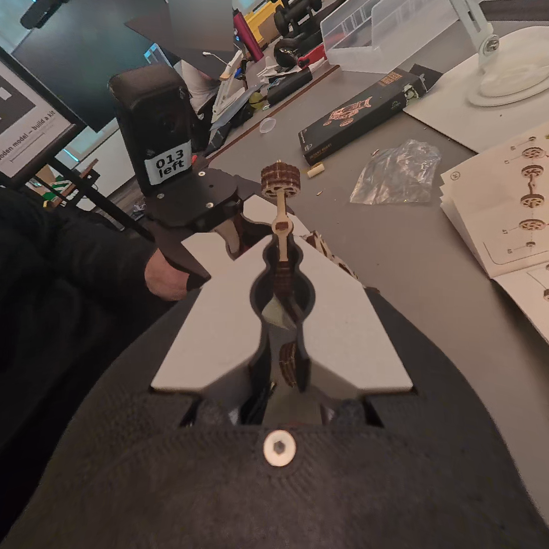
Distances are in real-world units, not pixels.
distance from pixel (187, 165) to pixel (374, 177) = 20.8 cm.
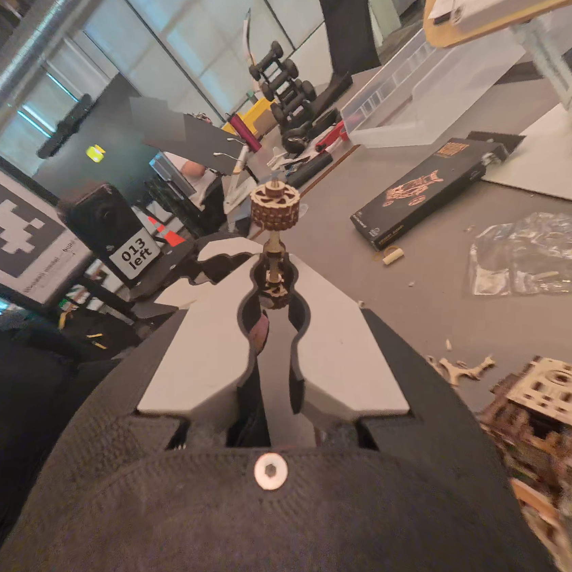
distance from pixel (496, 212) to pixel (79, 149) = 412.1 cm.
